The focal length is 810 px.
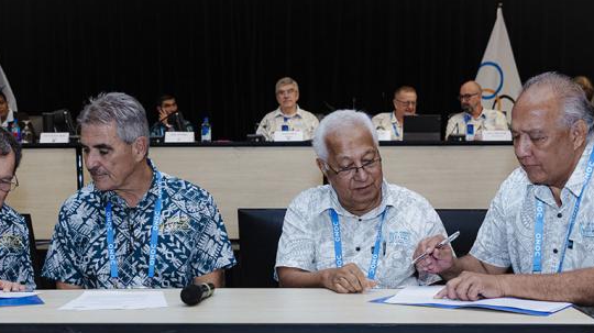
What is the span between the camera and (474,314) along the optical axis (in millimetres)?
1693

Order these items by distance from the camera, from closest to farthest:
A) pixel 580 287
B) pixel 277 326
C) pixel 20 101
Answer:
pixel 277 326
pixel 580 287
pixel 20 101

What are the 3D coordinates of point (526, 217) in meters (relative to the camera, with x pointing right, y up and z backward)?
(0.65, -0.14, -2.31)

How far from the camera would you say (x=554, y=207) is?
224cm

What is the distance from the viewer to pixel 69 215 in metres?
2.45

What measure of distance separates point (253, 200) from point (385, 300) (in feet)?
12.2

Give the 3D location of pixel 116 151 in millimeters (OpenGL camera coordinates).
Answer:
(-539, 46, -2404)

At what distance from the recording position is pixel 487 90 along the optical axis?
9012 mm

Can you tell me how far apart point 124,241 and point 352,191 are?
0.70 m

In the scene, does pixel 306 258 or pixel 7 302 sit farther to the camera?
pixel 306 258

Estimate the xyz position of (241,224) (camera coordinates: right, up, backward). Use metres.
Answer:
(-0.18, -0.19, -2.68)

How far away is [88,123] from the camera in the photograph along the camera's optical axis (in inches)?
95.8

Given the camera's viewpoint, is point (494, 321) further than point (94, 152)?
No

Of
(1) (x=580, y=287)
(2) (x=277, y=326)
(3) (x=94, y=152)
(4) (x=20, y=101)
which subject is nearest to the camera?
(2) (x=277, y=326)

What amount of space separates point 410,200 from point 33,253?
124cm

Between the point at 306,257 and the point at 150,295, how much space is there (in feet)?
1.98

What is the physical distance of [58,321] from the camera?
1.65 meters

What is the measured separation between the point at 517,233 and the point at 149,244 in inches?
42.5

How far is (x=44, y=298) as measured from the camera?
2.00 meters

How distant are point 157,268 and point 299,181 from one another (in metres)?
3.27

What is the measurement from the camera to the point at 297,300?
194 centimetres

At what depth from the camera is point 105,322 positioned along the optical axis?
5.33 ft

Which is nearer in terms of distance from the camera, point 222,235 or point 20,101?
point 222,235
